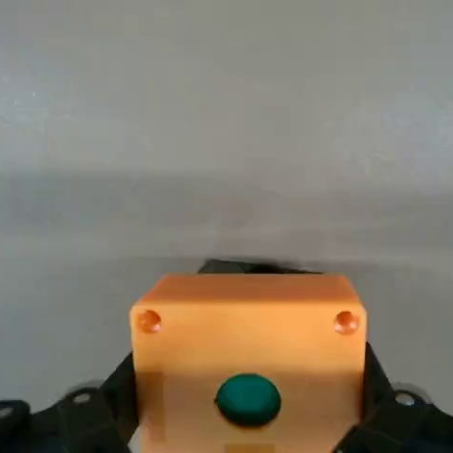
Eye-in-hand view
**What's the planar correction from the current tool axis to the orange button box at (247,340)? Answer in millimetres. A rough figure will do.**
left 0 / up 21

**Are the gripper fingertips closer than 20 millimetres to the green button?**
No

**Depth estimate for the orange button box, please. Answer in millimetres. A rough figure will do. Digits only.**
116

